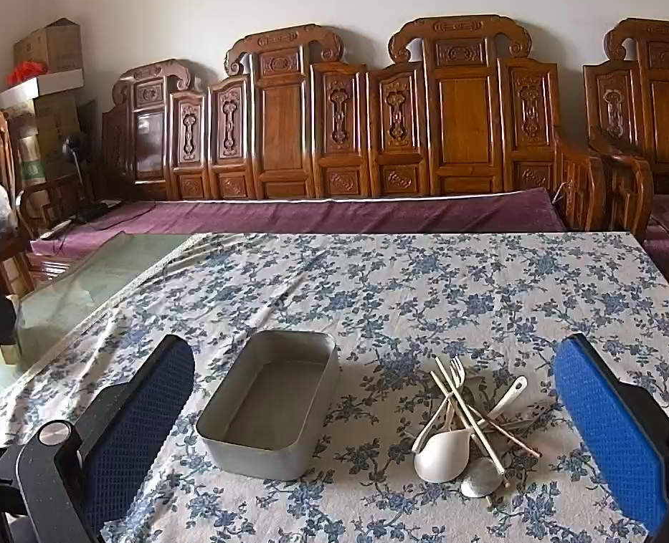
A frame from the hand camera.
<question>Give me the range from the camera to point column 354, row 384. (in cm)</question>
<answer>~56.7 cm</answer>
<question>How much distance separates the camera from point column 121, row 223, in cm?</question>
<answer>~167.0 cm</answer>
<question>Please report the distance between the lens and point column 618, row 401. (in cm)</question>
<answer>~8.1 cm</answer>
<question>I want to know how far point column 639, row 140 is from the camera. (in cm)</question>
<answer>~123.8 cm</answer>
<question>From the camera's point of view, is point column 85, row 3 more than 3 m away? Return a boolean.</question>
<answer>false</answer>
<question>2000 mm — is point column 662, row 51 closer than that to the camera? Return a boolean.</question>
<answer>true</answer>
